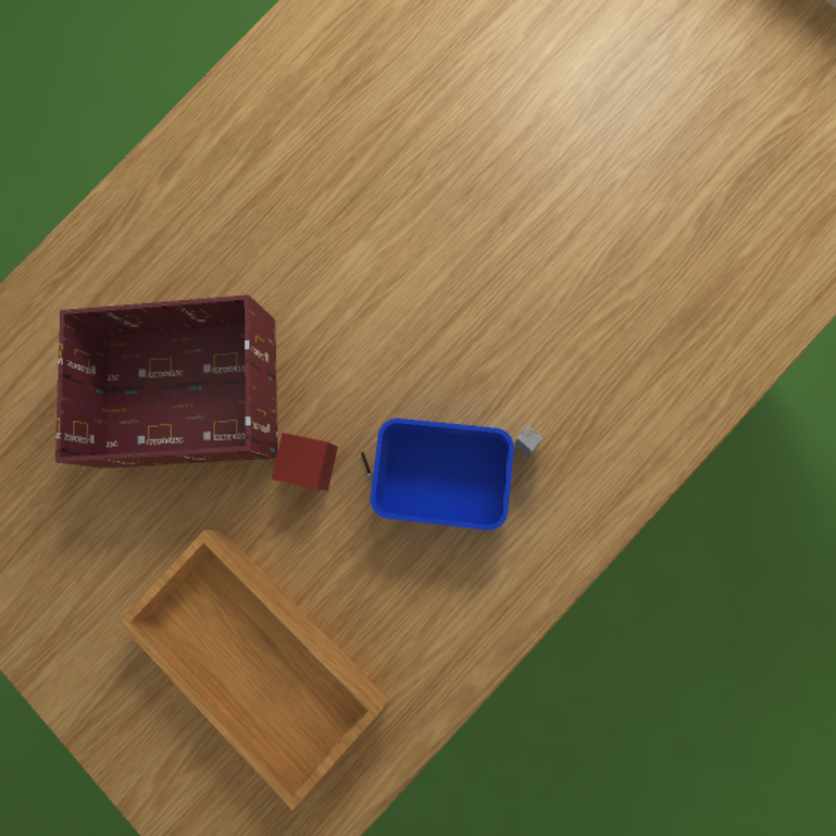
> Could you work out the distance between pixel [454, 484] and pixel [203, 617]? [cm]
30
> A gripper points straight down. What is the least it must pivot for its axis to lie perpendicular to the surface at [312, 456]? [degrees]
0
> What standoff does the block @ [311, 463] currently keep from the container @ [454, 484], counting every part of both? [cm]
5
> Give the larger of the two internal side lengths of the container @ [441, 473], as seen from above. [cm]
12
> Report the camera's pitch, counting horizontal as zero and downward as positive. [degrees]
80
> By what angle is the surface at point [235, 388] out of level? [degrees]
0
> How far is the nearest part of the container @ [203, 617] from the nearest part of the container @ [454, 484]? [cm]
13
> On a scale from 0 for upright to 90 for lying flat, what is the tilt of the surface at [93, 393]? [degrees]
0
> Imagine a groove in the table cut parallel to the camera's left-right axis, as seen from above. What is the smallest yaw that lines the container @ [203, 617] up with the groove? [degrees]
43
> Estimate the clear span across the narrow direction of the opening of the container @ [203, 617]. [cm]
11
